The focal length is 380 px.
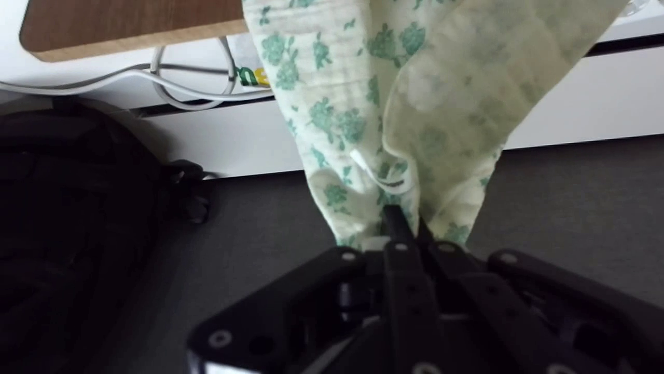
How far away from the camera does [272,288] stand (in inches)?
4.08

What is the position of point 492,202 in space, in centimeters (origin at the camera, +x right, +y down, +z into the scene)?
(24.3, 2.1, 58.4)

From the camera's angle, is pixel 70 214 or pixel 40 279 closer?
pixel 40 279

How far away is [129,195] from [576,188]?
68.4cm

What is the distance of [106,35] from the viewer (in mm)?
207

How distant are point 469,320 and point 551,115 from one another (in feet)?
1.799

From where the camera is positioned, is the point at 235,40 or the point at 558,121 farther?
the point at 558,121

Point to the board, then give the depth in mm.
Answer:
(135, 23), 206 mm

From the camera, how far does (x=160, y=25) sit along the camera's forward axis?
0.201 metres

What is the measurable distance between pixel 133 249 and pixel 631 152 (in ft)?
2.534

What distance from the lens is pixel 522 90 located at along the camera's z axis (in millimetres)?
166

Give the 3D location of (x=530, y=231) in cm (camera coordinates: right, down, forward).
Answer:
(28.4, 6.1, 54.8)

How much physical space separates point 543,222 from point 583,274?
84mm

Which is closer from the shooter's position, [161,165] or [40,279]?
[40,279]

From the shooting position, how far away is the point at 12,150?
553 mm

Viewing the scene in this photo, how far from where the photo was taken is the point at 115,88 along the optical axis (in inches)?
21.68

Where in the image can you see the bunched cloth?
[332, 88]

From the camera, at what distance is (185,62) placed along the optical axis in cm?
51.0

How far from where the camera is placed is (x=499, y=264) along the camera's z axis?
119 millimetres
